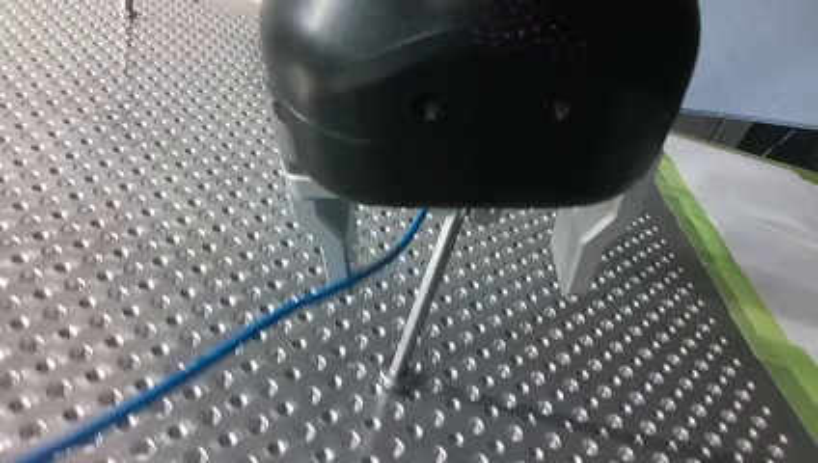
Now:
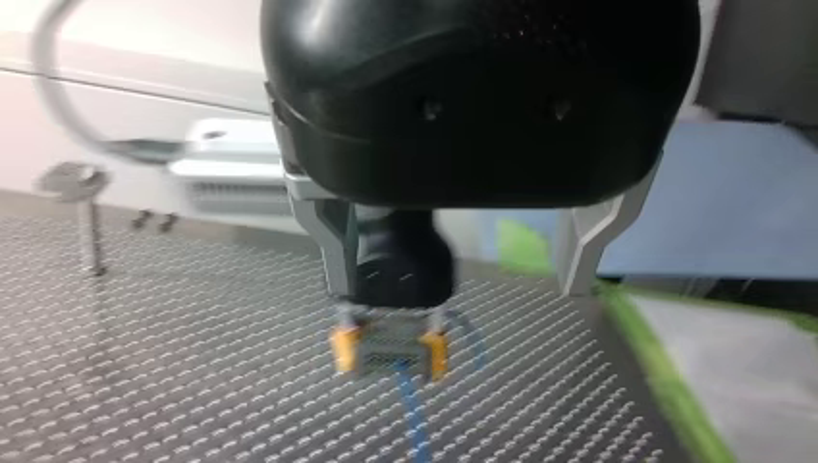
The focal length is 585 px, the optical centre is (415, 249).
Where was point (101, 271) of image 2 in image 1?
[133, 13]
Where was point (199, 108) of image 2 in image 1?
out of view
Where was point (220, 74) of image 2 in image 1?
out of view
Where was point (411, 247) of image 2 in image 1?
out of view
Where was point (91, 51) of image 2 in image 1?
out of view
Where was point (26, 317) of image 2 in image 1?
[64, 35]
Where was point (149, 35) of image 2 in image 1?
out of view
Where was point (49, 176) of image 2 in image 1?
out of view
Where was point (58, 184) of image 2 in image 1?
out of view
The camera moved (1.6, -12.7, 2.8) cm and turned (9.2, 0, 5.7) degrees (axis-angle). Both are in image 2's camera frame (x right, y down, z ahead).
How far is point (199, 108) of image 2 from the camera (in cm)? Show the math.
Match in image 1: out of view, so can't triangulate
Estimated depth: about 113.2 cm
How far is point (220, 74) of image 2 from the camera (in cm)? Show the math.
Match in image 1: out of view, so can't triangulate
Estimated depth: about 112.6 cm
